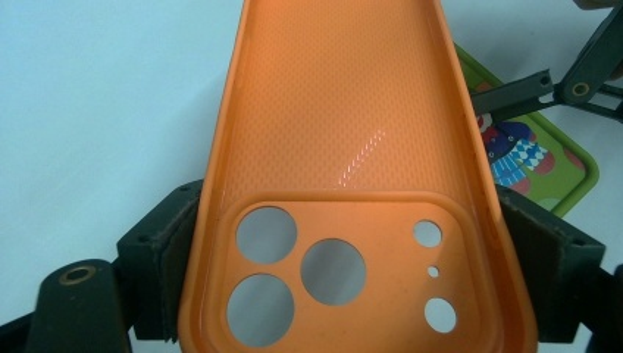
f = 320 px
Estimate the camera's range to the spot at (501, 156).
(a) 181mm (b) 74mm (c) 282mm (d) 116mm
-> a
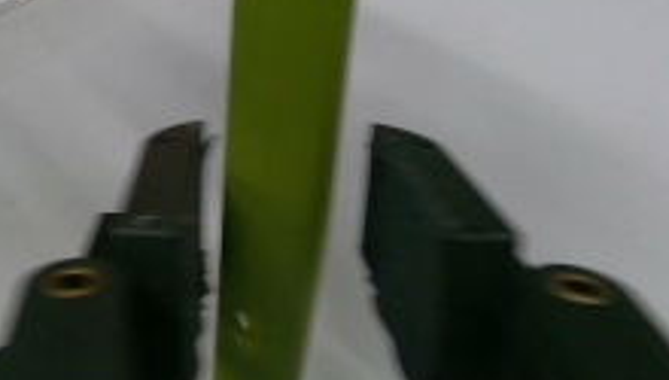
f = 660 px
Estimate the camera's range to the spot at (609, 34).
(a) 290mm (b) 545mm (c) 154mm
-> a
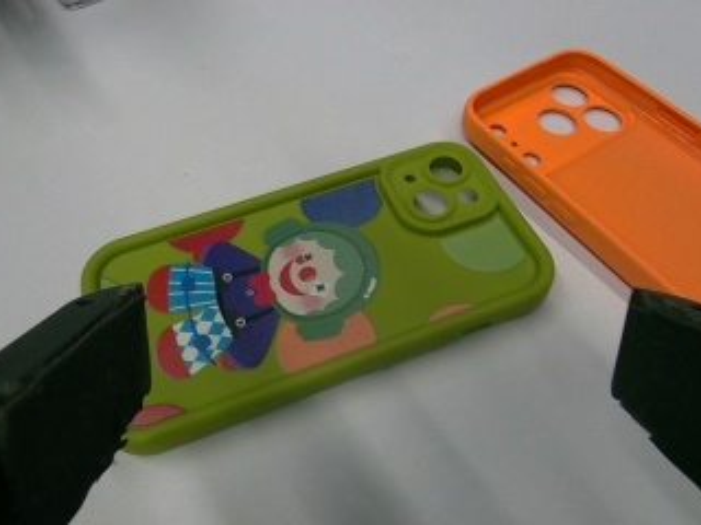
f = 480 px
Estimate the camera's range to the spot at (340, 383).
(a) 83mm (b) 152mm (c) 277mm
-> b
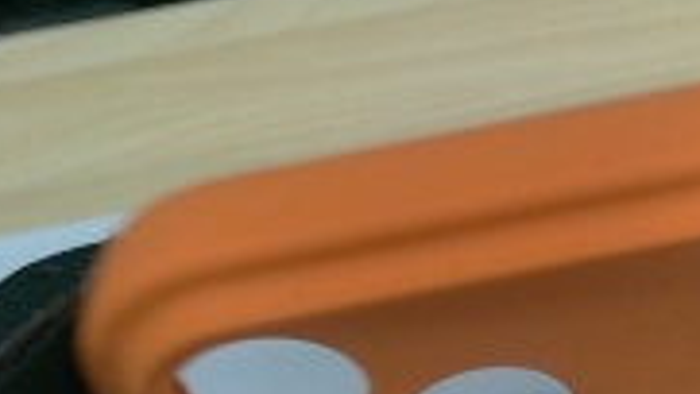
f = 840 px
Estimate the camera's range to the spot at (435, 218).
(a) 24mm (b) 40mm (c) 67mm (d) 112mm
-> c
